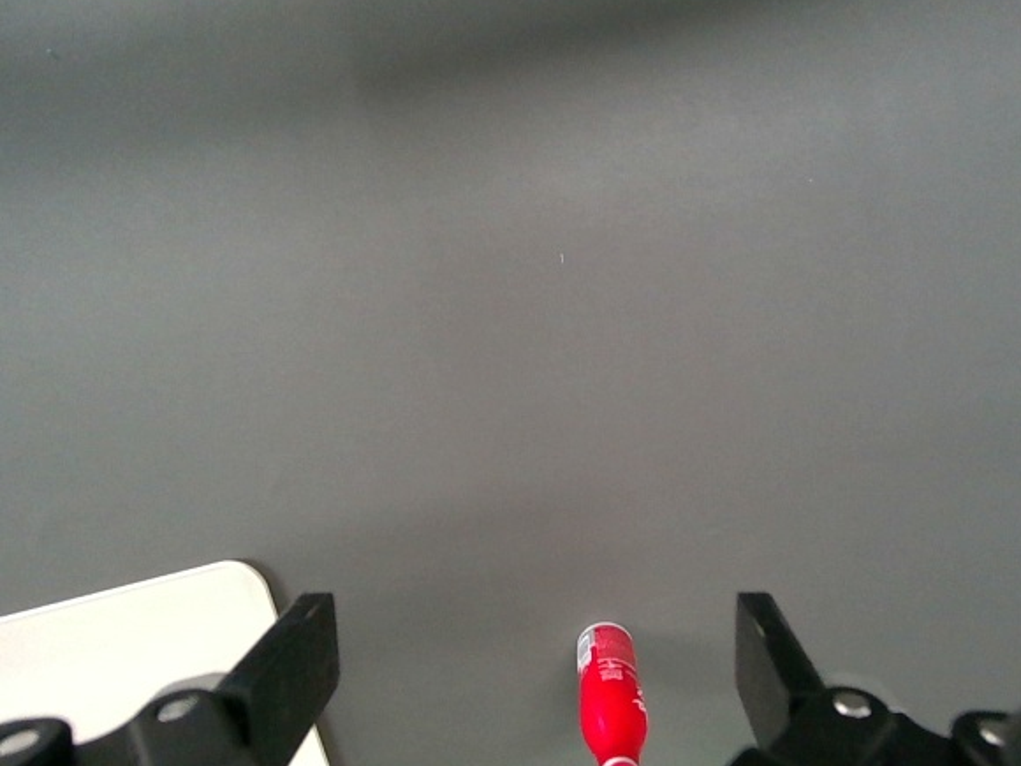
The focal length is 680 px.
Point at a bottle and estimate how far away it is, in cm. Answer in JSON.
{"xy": [611, 698], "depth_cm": 52.6}
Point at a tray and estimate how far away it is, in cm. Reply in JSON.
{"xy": [150, 610], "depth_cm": 61.0}
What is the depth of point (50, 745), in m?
0.094
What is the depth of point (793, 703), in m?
0.106
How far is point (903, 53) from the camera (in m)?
0.547
